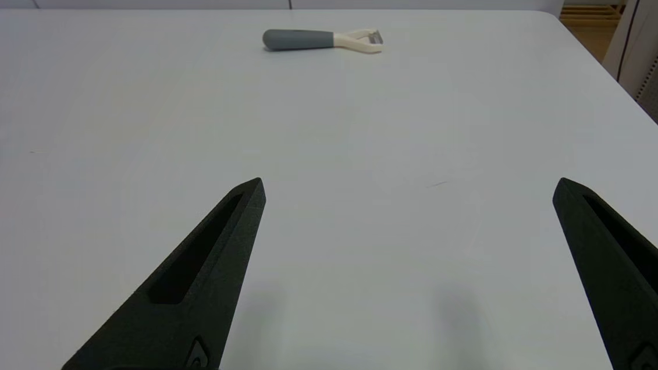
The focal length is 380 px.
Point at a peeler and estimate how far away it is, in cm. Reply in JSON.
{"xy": [360, 40], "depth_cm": 49.1}
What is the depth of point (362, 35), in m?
0.498
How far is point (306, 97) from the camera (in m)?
0.384
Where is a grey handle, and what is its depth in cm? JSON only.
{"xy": [280, 39], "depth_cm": 45.7}
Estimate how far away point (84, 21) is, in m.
0.566
